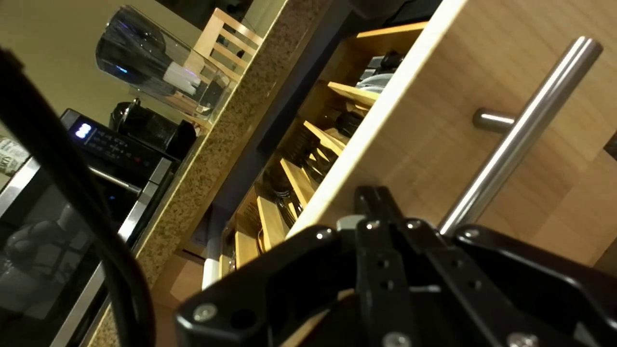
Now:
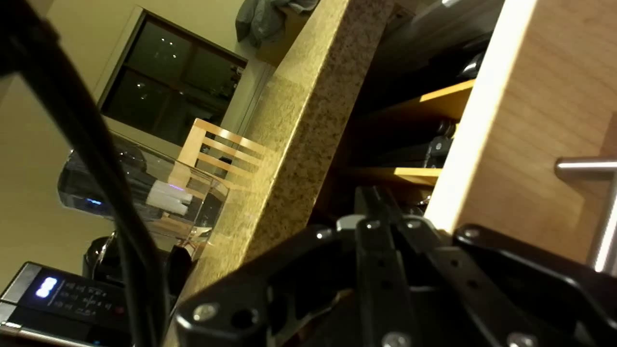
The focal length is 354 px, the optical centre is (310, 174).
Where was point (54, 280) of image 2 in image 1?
[89, 127]
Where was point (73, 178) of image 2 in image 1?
[107, 47]
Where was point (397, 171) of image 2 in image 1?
[331, 86]
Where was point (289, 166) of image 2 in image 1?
[255, 68]
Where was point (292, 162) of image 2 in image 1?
[257, 66]
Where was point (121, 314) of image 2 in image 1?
[138, 162]
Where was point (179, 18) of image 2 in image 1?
out of view
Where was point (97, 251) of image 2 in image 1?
[121, 112]
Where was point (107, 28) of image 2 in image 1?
out of view
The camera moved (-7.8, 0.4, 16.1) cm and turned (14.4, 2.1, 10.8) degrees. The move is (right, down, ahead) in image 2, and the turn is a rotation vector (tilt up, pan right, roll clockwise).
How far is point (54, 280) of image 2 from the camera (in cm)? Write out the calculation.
Same point in image 1: (89, 127)
Lens distortion: small
With the camera's turn undone = (89, 127) rotated by (-14.4, -2.1, -10.8) degrees = (71, 261)
Shift in y = 261 - 280 = -19 px
Pixels from centre = 261 - 174 = 87 px
Depth = (focal length * move down - pixels from centre * move ahead) / shift = (354 * 0.4 - 87 * 16.1) / (-19) = (141.6 - 1400.7) / (-19) = -1259.1 / (-19) = 66.3 cm
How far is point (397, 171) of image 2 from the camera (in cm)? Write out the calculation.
Same point in image 1: (331, 86)
Lens distortion: small
With the camera's turn undone = (331, 86) rotated by (-14.4, -2.1, -10.8) degrees = (309, 175)
Shift in x = 309 - 397 = -88 px
Pixels from centre = 309 - 310 = -1 px
Depth = (focal length * move right - pixels from centre * move ahead) / shift = (354 * (-7.8) - (-1) * 16.1) / (-88) = (-2761.2 - (-16.1)) / (-88) = -2745.1 / (-88) = 31.2 cm
